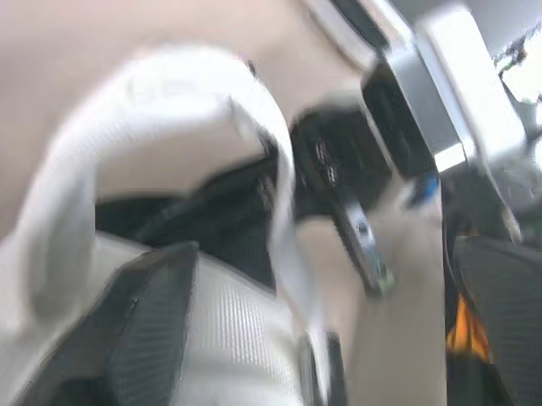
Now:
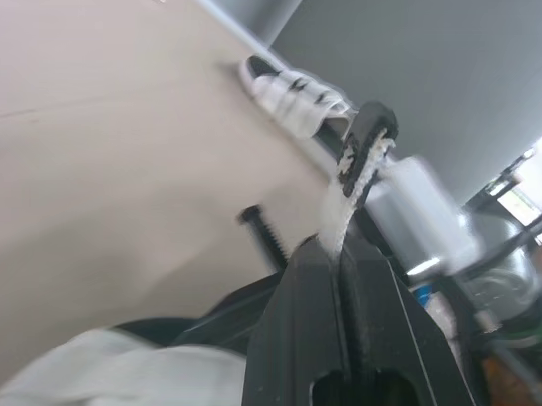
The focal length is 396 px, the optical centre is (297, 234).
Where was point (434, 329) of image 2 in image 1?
on the gripper
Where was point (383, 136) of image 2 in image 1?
moved
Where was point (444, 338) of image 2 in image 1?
on the gripper
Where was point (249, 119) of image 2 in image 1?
out of view
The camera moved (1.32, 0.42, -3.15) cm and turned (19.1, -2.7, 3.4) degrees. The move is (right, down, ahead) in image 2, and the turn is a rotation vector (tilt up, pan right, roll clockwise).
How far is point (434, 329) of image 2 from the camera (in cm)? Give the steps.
Same point in image 1: it moves with the camera, so can't triangulate
Depth ≈ 6.5 cm
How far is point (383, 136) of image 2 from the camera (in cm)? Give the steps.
Same point in image 1: it moved, so can't triangulate
Depth ≈ 7.7 cm
